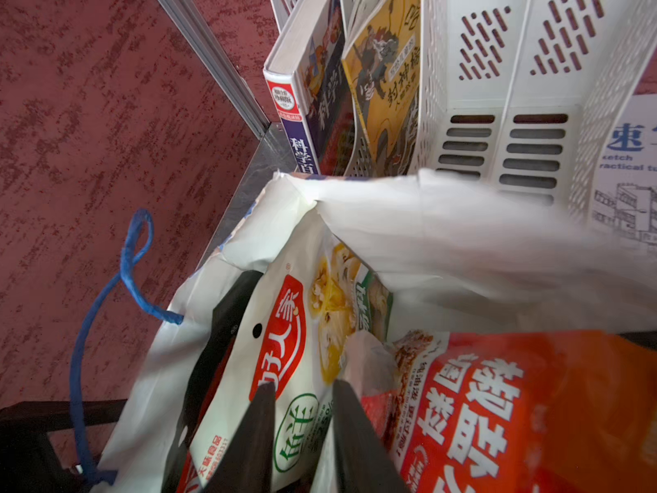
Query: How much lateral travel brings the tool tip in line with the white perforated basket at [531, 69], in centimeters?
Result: 28.1 centimeters right.
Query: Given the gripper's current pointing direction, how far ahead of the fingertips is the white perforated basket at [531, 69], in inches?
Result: 13.1 inches.
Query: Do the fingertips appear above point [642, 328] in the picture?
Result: No.
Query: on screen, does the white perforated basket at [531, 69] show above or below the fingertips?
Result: Above.
